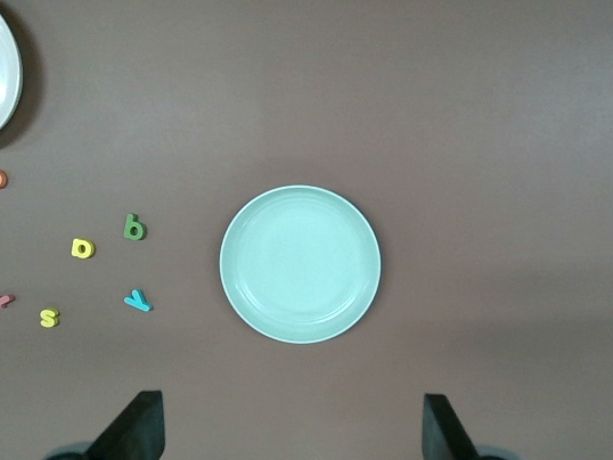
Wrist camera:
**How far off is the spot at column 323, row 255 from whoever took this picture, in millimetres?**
It's about 559 mm away.

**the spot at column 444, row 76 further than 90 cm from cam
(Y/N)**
N

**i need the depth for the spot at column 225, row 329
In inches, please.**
The camera is 23.1 in from the spot at column 225, row 329.

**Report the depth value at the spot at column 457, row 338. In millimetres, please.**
It's 560 mm away.

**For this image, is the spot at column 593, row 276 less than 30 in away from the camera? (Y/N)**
Y

